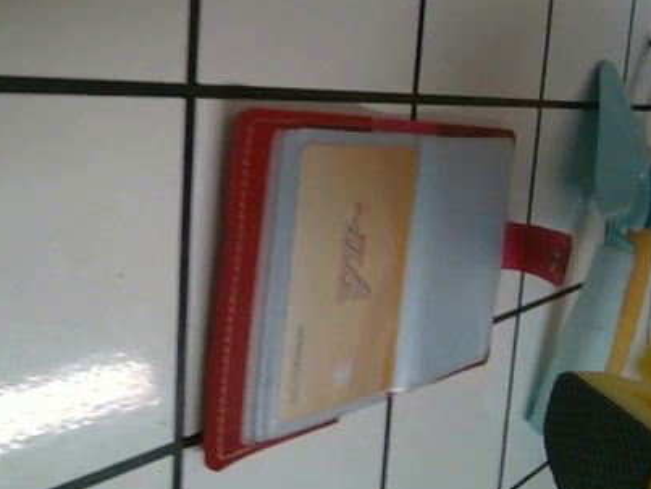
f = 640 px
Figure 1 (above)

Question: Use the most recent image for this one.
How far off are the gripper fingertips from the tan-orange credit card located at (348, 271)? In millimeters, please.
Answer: The Euclidean distance from the gripper fingertips to the tan-orange credit card located at (348, 271) is 116 millimetres.

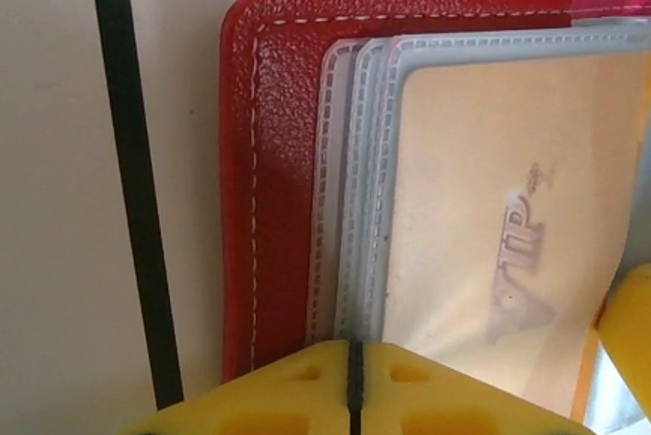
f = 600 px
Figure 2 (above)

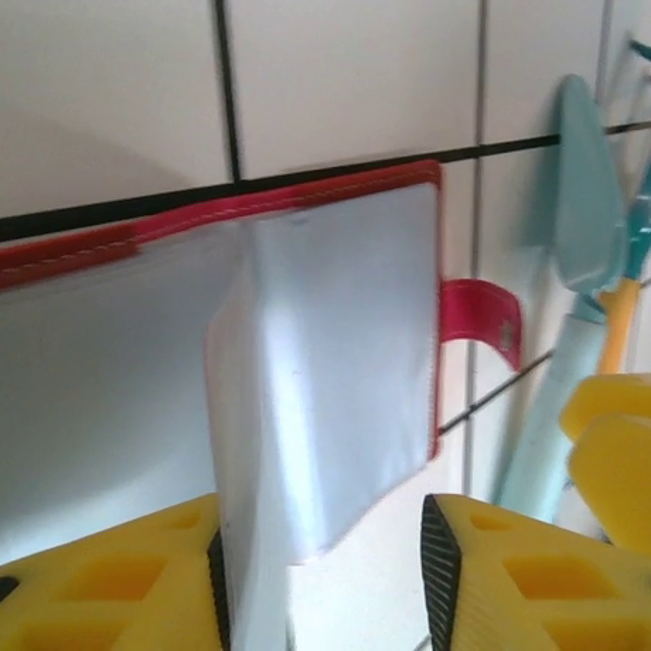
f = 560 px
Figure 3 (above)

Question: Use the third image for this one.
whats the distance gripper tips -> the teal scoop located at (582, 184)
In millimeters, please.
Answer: The Euclidean distance from the gripper fingertips to the teal scoop located at (582, 184) is 174 millimetres.

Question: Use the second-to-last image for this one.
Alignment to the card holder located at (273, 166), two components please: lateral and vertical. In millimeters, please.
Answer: For the TCP to aim directly at the card holder located at (273, 166), the required in-plane correction is 11 millimetres to the left and 37 millimetres up.

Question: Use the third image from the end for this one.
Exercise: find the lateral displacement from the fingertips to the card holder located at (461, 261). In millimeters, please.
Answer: The horizontal offset in the image from the tool tip to the card holder located at (461, 261) is 84 millimetres to the right.

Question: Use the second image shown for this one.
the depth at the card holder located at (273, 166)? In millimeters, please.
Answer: The distance between the lens and the card holder located at (273, 166) is 76 millimetres.

